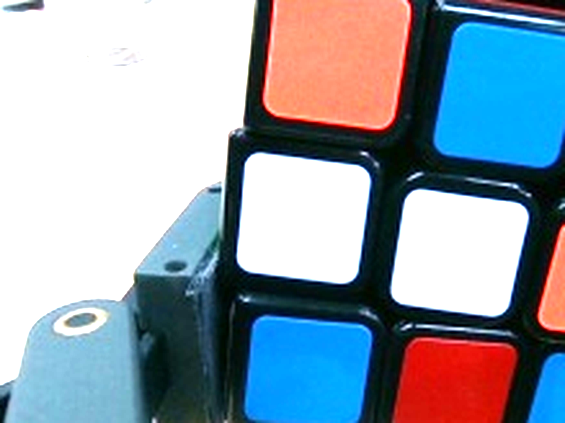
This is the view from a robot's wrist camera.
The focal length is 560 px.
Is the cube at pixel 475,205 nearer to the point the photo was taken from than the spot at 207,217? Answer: yes
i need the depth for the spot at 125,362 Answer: about 6.7 centimeters
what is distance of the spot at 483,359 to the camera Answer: about 7.8 centimeters
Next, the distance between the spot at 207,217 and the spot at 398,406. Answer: about 4.2 centimeters
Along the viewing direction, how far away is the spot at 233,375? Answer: about 8.3 centimeters
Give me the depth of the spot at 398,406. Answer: about 8.2 centimeters
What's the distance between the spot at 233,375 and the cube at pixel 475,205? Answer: about 4.2 centimeters
